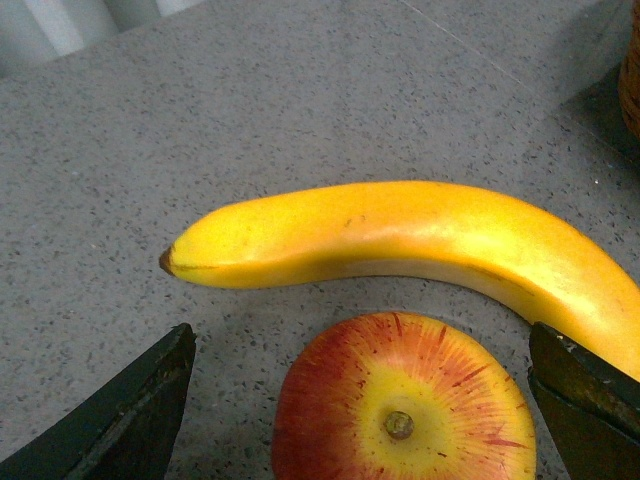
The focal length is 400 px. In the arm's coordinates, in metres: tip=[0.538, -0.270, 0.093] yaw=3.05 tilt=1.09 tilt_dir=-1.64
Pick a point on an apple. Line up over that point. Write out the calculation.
Apple: at (405, 405)
Spot straight below the gripper: (354, 333)
Offset right in the picture ≈ 0.012 m
Offset up in the picture ≈ -0.018 m
Picture right, in the arm's axes = (cos(yaw), sin(yaw)) = (cos(3.05), sin(3.05)) = (-0.996, 0.091)
Picture up, in the arm's axes = (-sin(yaw), cos(yaw)) = (-0.091, -0.996)
Move = offset right × picture right + offset up × picture up = 0.012 × (-0.996, 0.091) + (-0.018) × (-0.091, -0.996) = (-0.010, 0.019) m
Target = tip + move = (0.538, -0.270) + (-0.010, 0.019) = (0.528, -0.251) m
Length of the move = √((-0.010)² + 0.019²) = 0.021 m
Lined up before moving (within 0.02 m)? 0.021 ≥ 0.02, so no
